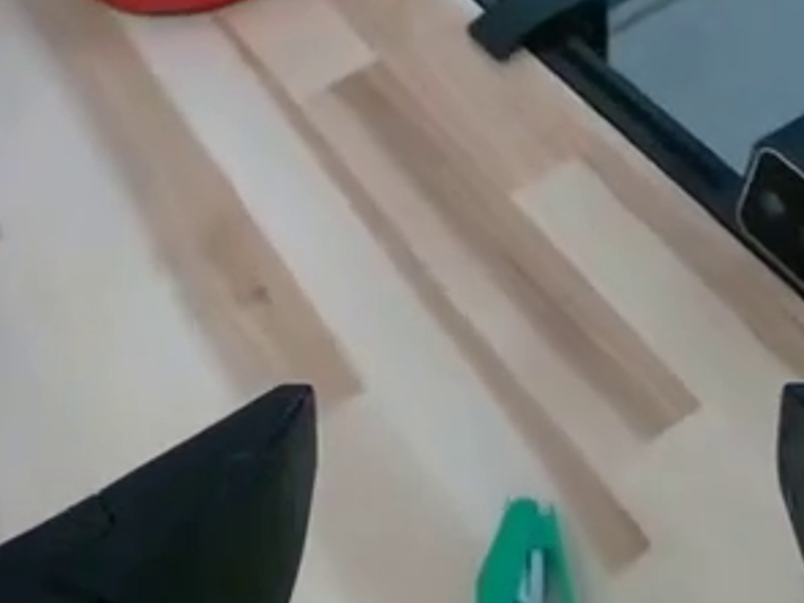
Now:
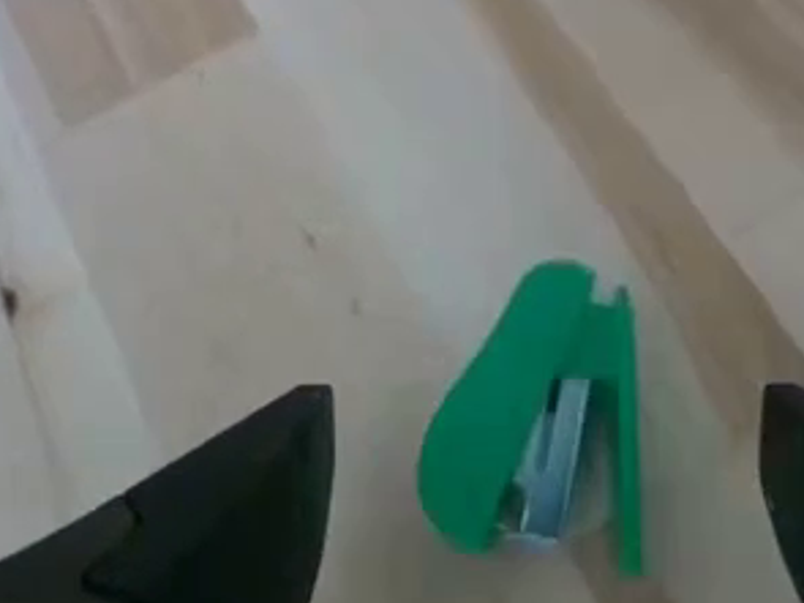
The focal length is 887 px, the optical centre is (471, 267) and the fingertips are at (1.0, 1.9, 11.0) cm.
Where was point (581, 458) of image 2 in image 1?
[545, 586]
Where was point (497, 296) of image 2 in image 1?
[497, 515]
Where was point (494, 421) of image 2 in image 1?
[504, 573]
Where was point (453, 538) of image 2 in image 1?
out of view
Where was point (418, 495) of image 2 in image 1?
out of view
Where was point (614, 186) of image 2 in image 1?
[546, 456]
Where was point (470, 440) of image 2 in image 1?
[495, 583]
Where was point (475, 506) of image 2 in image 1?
out of view
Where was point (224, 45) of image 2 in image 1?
[352, 397]
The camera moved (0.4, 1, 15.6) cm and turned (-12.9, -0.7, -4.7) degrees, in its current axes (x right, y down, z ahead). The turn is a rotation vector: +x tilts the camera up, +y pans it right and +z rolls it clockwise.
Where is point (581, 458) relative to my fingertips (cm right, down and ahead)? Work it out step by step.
In image 1: (545, 586)
Lens distortion: small
Corrected for the turn = (545, 586) rotated by (12.9, 0.7, 4.7) degrees = (535, 379)
Disparity in y = 379 - 458 = -79 px
Pixels from centre = 379 - 267 = 112 px
Depth = (focal length * move down - pixels from centre * move ahead) / disparity = (887 * 1 - 112 * 15.6) / (-79) = (887 - 1747.2) / (-79) = -860.2 / (-79) = 10.9 cm
Right of the camera = (x - centre x) * depth / focal length = (581 - 471) * 10.9 / 887 = 1.4 cm
Down from the camera = (y - centre y) * depth / focal length = (458 - 267) * 10.9 / 887 = 2.3 cm
From the fingertips = (right, down, depth) - fingertips = (1.4, 2.3, 10.9) - (1.0, 1.9, 11.0) = (0.4, 0.4, -0.1) cm
Between the fingers? yes
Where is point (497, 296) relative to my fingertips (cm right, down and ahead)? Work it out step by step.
In image 1: (497, 515)
Lens distortion: small
Corrected for the turn = (497, 515) rotated by (12.9, 0.7, 4.7) degrees = (495, 311)
Disparity in y = 311 - 296 = 15 px
Pixels from centre = 311 - 267 = 44 px
Depth = (focal length * move down - pixels from centre * move ahead) / disparity = (887 * 1 - 44 * 15.6) / 15 = (887 - 686.4) / 15 = 200.6 / 15 = 13.4 cm
Right of the camera = (x - centre x) * depth / focal length = (497 - 471) * 13.4 / 887 = 0.4 cm
Down from the camera = (y - centre y) * depth / focal length = (296 - 267) * 13.4 / 887 = 0.4 cm
From the fingertips = (right, down, depth) - fingertips = (0.4, 0.4, 13.4) - (1.0, 1.9, 11.0) = (-0.6, -1.5, 2.4) cm
Between the fingers? no
